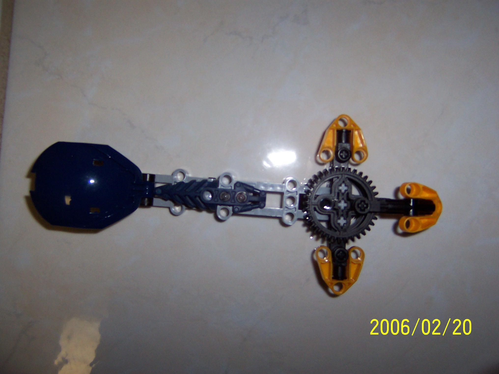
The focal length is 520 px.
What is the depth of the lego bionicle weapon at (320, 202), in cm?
25.3
